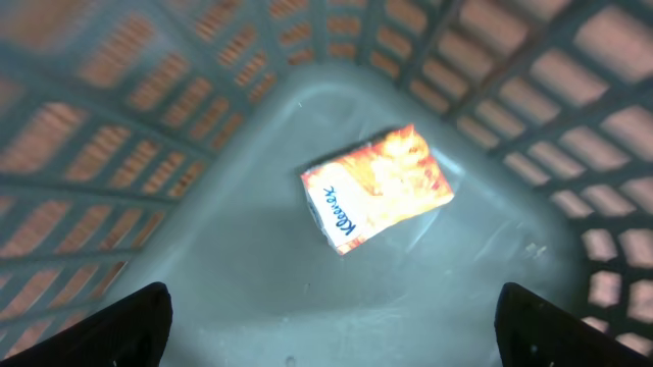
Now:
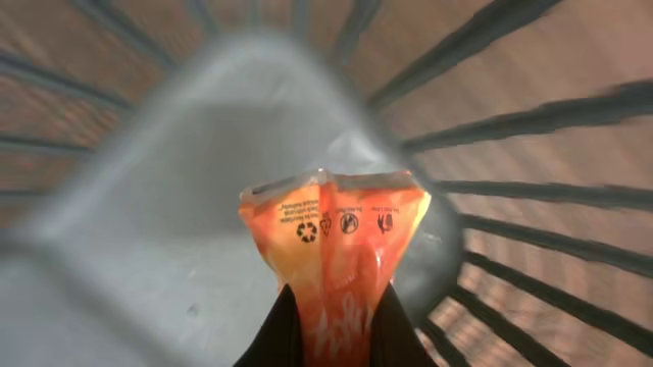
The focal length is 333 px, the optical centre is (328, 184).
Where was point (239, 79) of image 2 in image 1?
[308, 115]
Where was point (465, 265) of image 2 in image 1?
[593, 276]
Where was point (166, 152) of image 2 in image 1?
[247, 198]
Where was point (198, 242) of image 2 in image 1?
[287, 286]
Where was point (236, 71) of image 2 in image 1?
[304, 109]
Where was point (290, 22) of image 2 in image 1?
[357, 50]
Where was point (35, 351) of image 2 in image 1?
out of view
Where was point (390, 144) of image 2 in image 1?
[474, 154]
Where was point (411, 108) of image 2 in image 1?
[508, 105]
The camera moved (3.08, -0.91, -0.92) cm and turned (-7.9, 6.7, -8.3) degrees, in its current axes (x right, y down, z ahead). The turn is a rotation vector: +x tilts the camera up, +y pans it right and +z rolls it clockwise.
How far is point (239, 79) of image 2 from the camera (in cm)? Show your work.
In image 1: (308, 115)
Lens distortion: small
Without the rotation = (308, 115) rotated by (7.9, -6.7, 8.3) degrees = (281, 59)
Shift in x = 281 - 239 = 42 px
Pixels from centre = 281 - 328 = -47 px
Depth = (focal length · move right - pixels from centre · move ahead) / shift = (333 · 3.08 - (-47) · (-0.92)) / 42 = (1025.64 - 43.24) / 42 = 982.4 / 42 = 23.4 cm
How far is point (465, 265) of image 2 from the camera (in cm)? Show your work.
In image 1: (593, 276)
Lens distortion: small
Without the rotation = (593, 276) rotated by (7.9, -6.7, 8.3) degrees = (517, 253)
Shift in x = 517 - 465 = 52 px
Pixels from centre = 517 - 328 = 189 px
Depth = (focal length · move right - pixels from centre · move ahead) / shift = (333 · 3.08 - 189 · (-0.92)) / 52 = (1025.64 - (-173.88)) / 52 = 1199.52 / 52 = 23.1 cm
